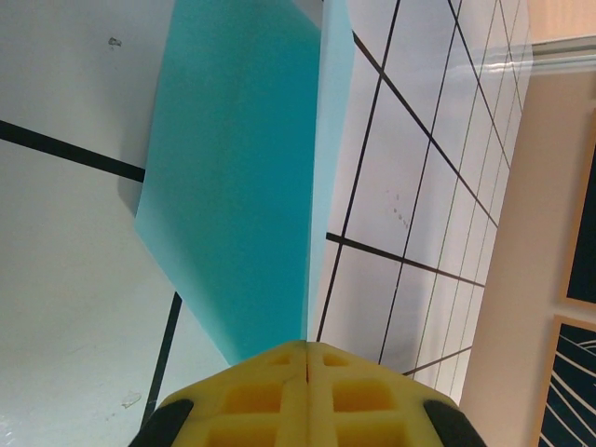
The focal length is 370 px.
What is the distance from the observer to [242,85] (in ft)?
0.42

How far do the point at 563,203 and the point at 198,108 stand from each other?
685 mm

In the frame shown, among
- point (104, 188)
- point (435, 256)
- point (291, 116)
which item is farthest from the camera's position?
point (435, 256)

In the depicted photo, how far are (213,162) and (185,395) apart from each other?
0.08 m

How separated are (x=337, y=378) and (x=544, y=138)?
73.6cm

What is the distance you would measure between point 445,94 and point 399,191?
0.359 ft

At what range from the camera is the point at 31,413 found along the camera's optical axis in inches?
3.74

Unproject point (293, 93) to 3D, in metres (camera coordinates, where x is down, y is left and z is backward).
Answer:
(-0.053, 0.001, -0.147)

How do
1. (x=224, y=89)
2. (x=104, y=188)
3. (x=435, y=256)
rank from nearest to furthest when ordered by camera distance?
(x=104, y=188), (x=224, y=89), (x=435, y=256)

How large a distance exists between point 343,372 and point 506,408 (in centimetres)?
67.7

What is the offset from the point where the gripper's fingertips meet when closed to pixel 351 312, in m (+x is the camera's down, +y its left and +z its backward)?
(0.020, -0.033, -0.138)

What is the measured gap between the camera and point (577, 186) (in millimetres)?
603

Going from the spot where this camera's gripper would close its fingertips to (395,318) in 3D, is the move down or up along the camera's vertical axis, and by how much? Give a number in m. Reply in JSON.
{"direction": "down", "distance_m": 0.041}

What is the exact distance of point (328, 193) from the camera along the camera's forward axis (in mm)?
188

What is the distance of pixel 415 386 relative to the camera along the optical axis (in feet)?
0.22

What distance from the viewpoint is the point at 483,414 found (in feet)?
2.01

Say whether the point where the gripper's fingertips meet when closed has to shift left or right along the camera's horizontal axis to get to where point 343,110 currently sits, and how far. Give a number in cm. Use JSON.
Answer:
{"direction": "right", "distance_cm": 2.2}

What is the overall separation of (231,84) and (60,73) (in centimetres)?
5.3

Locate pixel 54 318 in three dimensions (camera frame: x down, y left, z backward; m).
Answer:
(0.024, 0.063, -0.096)

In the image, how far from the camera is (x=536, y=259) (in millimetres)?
614

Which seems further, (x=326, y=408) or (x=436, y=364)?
(x=436, y=364)

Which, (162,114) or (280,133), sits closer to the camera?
(162,114)

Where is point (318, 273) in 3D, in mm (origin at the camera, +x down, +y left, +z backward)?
(25, -11, -192)

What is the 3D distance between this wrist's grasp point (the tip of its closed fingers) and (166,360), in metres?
0.06

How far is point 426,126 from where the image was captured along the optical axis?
0.28m

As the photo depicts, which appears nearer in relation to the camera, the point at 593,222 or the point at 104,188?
the point at 104,188

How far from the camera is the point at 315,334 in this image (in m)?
0.20
